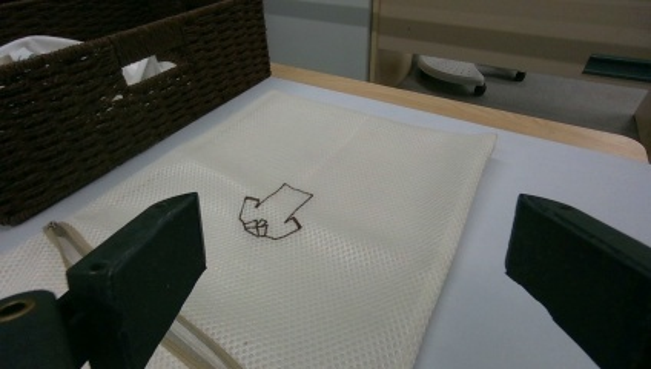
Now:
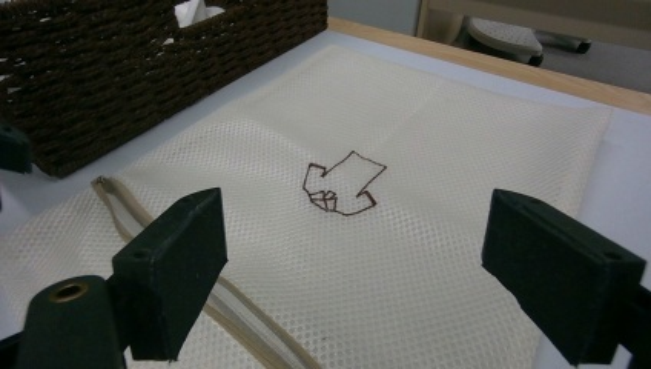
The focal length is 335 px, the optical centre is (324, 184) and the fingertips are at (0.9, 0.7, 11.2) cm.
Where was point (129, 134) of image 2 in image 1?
[81, 182]
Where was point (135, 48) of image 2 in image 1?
[86, 105]
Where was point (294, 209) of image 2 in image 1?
[230, 237]
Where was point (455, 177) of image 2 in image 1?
[371, 199]
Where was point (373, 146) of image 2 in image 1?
[303, 178]
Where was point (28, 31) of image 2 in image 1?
out of view
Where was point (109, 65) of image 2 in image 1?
[61, 122]
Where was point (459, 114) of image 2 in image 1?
[380, 145]
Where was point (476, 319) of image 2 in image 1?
[376, 321]
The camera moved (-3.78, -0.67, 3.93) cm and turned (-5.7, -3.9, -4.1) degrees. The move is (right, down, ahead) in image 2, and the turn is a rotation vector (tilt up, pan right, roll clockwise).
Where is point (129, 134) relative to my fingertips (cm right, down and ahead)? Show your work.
In image 1: (81, 182)
Lens distortion: small
Corrected for the turn = (81, 182) rotated by (5.7, 3.9, 4.1) degrees = (114, 133)
Disparity in x = 114 − 129 = -15 px
Pixels from centre = 114 − 324 = -210 px
Depth = (focal length × move right − pixels from centre × move ahead) / disparity = (335 × (-3.78) − (-210) × 3.93) / (-15) = (-1266.3 − (-825.3)) / (-15) = -441 / (-15) = 29.4 cm
Right of the camera ≈ -17.3 cm
Down from the camera ≈ -4.4 cm
Offset = (right, down, depth) − fingertips = (-17.3, -4.4, 29.4) − (0.9, 0.7, 11.2) = (-18.2, -5.1, 18.2) cm
Between the fingers? no
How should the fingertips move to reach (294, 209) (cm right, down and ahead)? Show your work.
In image 1: (230, 237)
Lens distortion: small
Corrected for the turn = (230, 237) rotated by (5.7, 3.9, 4.1) degrees = (253, 197)
Disparity in x = 253 − 294 = -41 px
Pixels from centre = 253 − 324 = -71 px
Depth = (focal length × move right − pixels from centre × move ahead) / disparity = (335 × (-3.78) − (-71) × 3.93) / (-41) = (-1266.3 − (-279.03)) / (-41) = -987.27 / (-41) = 24.1 cm
Right of the camera = (x − centre x) × depth / focal length = (294 − 324) × 24.1 / 335 = -2.2 cm
Down from the camera = (y − centre y) × depth / focal length = (209 − 184) × 24.1 / 335 = 1.8 cm
Offset = (right, down, depth) − fingertips = (-2.2, 1.8, 24.1) − (0.9, 0.7, 11.2) = (-3.1, 1.1, 12.9) cm
Between the fingers? no
